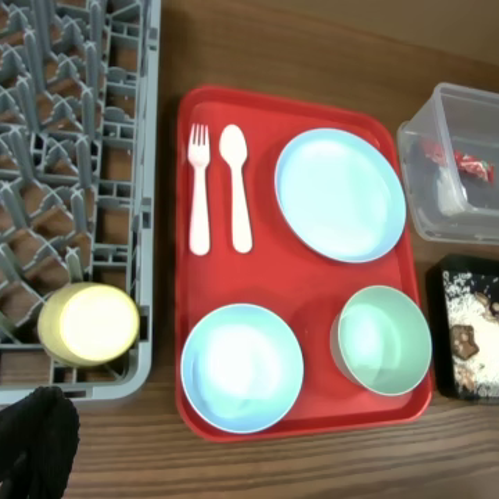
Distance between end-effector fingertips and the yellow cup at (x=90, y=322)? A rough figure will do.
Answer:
0.28 meters
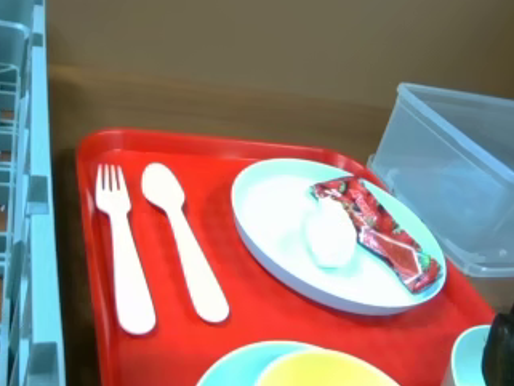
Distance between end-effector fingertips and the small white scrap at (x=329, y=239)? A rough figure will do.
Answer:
0.32 meters
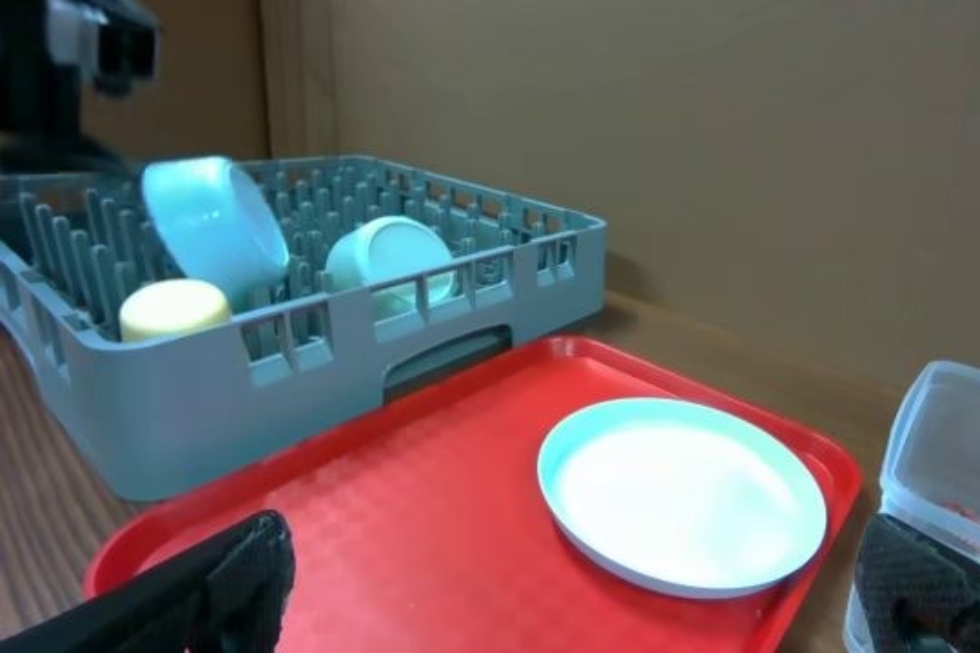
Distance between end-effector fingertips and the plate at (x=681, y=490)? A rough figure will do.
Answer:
0.32 meters
